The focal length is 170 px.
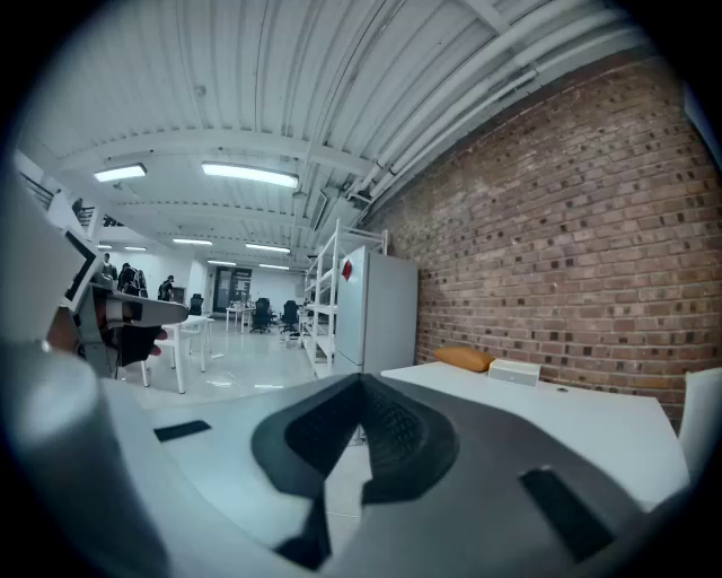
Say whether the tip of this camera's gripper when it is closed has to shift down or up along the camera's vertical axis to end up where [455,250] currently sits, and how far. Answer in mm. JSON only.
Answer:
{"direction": "up", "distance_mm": 357}

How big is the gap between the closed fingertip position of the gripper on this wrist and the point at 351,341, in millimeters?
1164

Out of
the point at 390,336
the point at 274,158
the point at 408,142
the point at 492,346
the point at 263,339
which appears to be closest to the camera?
the point at 492,346

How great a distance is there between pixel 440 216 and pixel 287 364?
3.024m

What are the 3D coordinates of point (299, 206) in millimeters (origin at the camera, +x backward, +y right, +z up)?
(-2861, -1211, 1568)

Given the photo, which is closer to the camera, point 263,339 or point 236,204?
point 236,204

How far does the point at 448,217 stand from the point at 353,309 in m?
1.059

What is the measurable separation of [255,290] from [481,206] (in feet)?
16.019

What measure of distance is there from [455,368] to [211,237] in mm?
5945

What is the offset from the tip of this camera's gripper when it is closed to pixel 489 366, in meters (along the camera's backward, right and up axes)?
(-0.640, 0.671, -0.353)

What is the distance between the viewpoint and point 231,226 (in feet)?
11.101

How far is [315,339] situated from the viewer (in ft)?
7.671

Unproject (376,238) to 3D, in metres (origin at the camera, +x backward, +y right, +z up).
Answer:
(-1.944, 0.135, 0.606)

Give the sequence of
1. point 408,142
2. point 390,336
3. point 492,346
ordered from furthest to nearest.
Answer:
1. point 408,142
2. point 390,336
3. point 492,346

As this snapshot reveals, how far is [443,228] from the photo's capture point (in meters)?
1.279

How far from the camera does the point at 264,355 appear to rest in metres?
2.850

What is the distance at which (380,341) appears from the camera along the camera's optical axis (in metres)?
1.214

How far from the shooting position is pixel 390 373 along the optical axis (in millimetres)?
864

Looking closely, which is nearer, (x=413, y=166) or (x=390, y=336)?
(x=390, y=336)

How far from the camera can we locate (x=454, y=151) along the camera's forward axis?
45.46 inches

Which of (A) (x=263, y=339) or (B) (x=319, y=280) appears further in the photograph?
(A) (x=263, y=339)

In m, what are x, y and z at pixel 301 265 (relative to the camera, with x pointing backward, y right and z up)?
(-4.357, -1.679, 0.654)

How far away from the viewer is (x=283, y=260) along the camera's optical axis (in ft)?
14.271

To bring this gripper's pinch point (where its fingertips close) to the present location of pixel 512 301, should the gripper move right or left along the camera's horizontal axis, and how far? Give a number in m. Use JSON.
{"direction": "right", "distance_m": 0.840}

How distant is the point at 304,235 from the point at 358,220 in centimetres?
186.6

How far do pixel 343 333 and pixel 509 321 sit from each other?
1.165m

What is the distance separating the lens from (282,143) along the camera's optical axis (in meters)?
1.445
